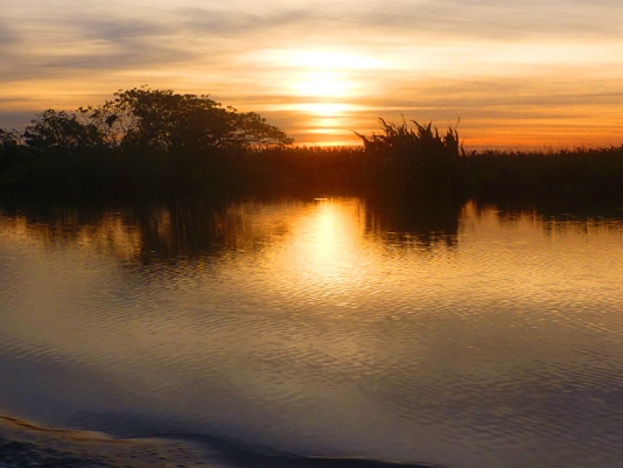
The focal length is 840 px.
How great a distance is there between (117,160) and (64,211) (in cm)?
1053

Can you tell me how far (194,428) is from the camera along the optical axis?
4.11 meters

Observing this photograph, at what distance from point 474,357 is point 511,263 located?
4036mm

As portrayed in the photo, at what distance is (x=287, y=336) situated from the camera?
19.4 ft

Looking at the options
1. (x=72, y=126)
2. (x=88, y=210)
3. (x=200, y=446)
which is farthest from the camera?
(x=72, y=126)

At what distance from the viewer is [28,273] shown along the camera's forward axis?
8723 mm

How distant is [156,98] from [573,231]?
26.6m

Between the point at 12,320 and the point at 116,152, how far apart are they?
23.9m

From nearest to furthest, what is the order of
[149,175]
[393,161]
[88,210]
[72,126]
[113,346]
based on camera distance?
[113,346] → [88,210] → [393,161] → [149,175] → [72,126]

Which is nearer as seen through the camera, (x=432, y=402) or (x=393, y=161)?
(x=432, y=402)

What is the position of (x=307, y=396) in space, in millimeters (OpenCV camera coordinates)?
(-27, 878, 4637)

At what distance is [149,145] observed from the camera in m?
32.4

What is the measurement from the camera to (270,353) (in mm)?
5463

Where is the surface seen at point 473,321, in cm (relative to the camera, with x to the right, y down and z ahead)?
(118, 64, 634)

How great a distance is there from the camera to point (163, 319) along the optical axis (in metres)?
6.44

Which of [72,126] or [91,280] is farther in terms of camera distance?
[72,126]

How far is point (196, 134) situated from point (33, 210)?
48.0 ft

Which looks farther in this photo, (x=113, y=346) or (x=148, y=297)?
(x=148, y=297)

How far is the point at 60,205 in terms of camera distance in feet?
68.7

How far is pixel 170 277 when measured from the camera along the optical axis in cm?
843

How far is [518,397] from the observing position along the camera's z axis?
4.58 metres

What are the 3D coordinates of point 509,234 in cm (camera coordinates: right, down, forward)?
(279, -1, 1227)

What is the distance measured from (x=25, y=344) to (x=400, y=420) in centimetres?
281
